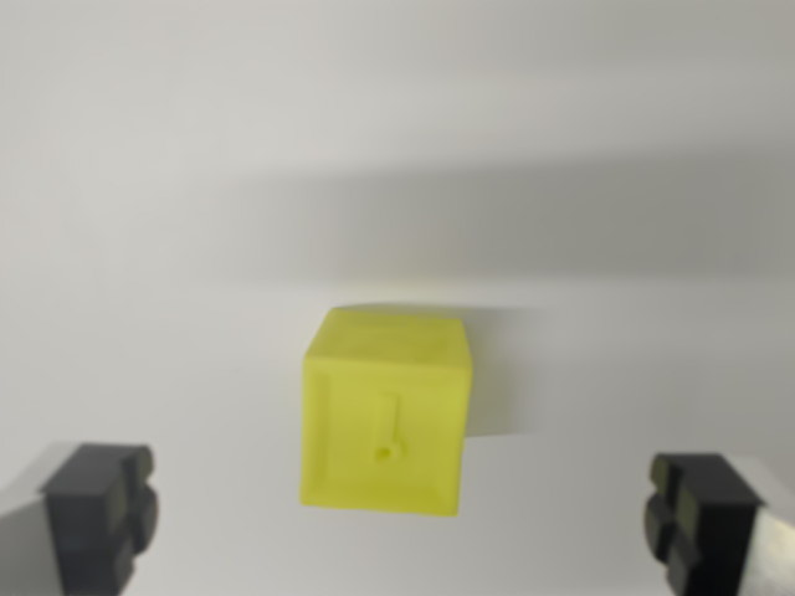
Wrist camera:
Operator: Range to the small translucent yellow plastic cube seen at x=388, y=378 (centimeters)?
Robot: Roughly 20.1cm
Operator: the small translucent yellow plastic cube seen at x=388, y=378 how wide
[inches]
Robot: Roughly 2.1in
